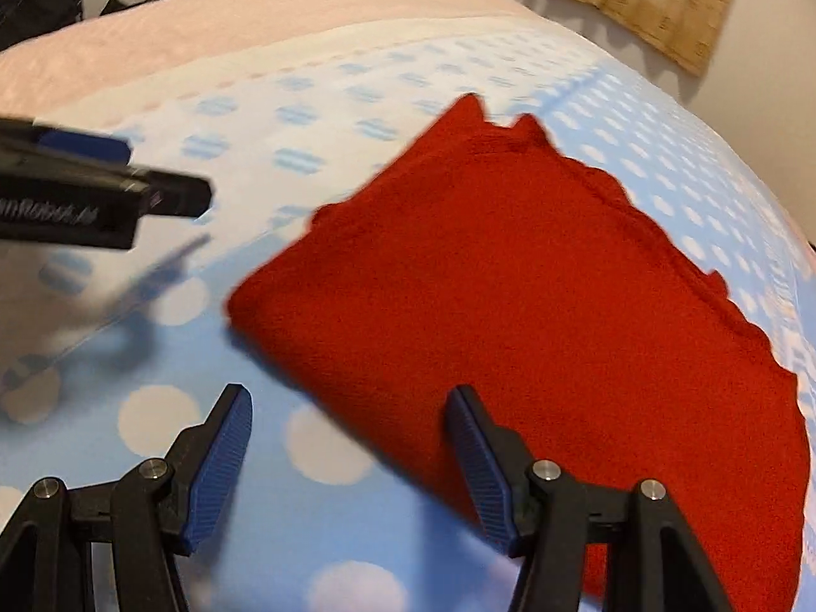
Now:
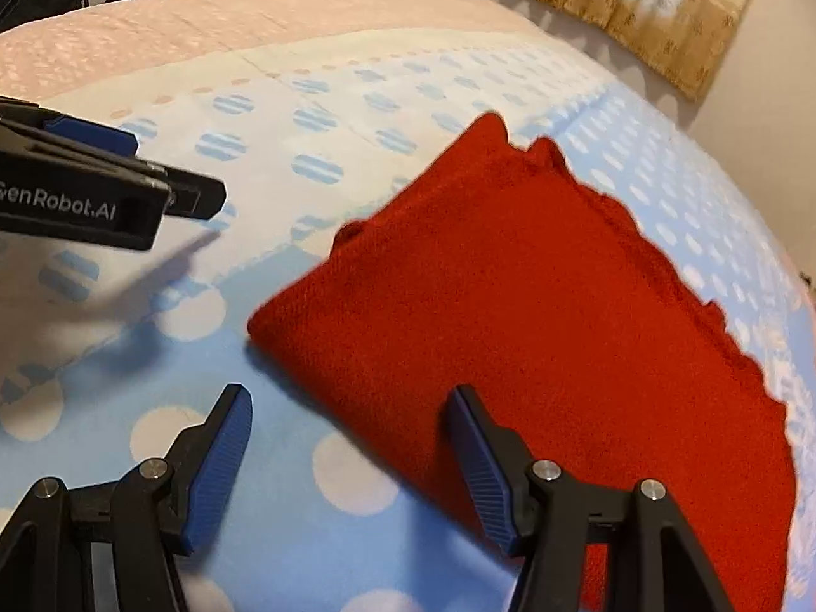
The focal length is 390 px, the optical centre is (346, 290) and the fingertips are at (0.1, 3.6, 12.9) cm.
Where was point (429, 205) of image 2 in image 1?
[403, 185]
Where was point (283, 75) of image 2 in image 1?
[267, 74]
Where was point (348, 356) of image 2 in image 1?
[321, 334]
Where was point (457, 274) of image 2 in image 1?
[436, 252]
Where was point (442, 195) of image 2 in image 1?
[417, 174]
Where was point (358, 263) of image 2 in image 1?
[332, 243]
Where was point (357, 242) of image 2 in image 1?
[329, 223]
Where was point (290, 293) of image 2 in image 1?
[264, 275]
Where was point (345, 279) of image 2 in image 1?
[319, 260]
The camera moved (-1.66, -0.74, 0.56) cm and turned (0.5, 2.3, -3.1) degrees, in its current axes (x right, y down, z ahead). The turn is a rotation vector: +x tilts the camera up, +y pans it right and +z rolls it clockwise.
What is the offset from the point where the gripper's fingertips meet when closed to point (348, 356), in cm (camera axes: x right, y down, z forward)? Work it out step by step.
Match in image 1: (321, 334)
Lens distortion: small
With the camera's turn undone = (321, 334) rotated by (-0.5, -2.3, 3.1) degrees = (303, 336)
Disparity in x = 303 − 348 = -45 px
Pixels from centre = 303 − 346 = -43 px
Depth = (focal length × move right − pixels from centre × move ahead) ÷ disparity = (390 × (-1.66) − (-43) × 0.56) ÷ (-45) = (-647.4 − (-24.08)) ÷ (-45) = -623.32 ÷ (-45) = 13.9 cm
Right of the camera = (x − centre x) × depth ÷ focal length = (348 − 346) × 13.9 ÷ 390 = 0.1 cm
Down from the camera = (y − centre y) × depth ÷ focal length = (356 − 290) × 13.9 ÷ 390 = 2.4 cm
From the fingertips = (right, down, depth) − fingertips = (0.1, 2.4, 13.9) − (0.1, 3.6, 12.9) = (0.0, -1.2, 1.0) cm
Is that point where the fingertips would close? maybe
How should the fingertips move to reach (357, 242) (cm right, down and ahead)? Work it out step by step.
Match in image 1: (329, 223)
Lens distortion: small
With the camera's turn undone = (329, 223) rotated by (-0.5, -2.3, 3.1) degrees = (317, 225)
Disparity in x = 317 − 357 = -40 px
Pixels from centre = 317 − 346 = -29 px
Depth = (focal length × move right − pixels from centre × move ahead) ÷ disparity = (390 × (-1.66) − (-29) × 0.56) ÷ (-40) = (-647.4 − (-16.24)) ÷ (-40) = -631.16 ÷ (-40) = 15.8 cm
Right of the camera = (x − centre x) × depth ÷ focal length = (357 − 346) × 15.8 ÷ 390 = 0.4 cm
Down from the camera = (y − centre y) × depth ÷ focal length = (242 − 290) × 15.8 ÷ 390 = -1.9 cm
From the fingertips = (right, down, depth) − fingertips = (0.4, -1.9, 15.8) − (0.1, 3.6, 12.9) = (0.3, -5.5, 2.9) cm
Is that point where the fingertips would close? no
